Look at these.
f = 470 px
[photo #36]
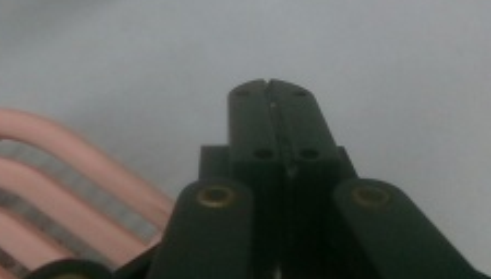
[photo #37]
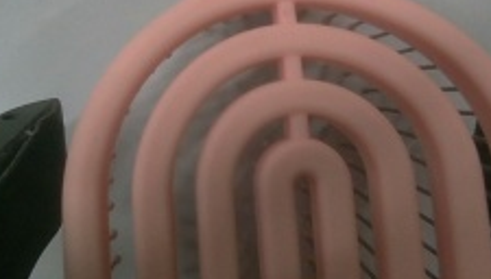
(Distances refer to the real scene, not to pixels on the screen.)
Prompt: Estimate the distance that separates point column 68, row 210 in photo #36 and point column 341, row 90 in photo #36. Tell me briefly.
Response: Estimated: 0.097 m.

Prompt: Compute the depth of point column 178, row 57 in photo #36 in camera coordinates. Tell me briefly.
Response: 0.141 m.

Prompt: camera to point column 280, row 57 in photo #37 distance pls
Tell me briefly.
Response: Looks like 0.072 m.

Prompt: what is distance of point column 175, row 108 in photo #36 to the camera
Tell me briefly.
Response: Point column 175, row 108 in photo #36 sits about 0.137 m away.

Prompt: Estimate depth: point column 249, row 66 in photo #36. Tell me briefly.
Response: Maybe 0.147 m.

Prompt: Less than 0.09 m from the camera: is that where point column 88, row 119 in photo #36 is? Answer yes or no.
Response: no

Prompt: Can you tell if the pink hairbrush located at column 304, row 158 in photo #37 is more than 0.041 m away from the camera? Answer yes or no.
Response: yes

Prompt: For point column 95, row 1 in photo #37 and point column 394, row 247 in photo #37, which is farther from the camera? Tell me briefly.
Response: Point column 95, row 1 in photo #37 sits farther back.

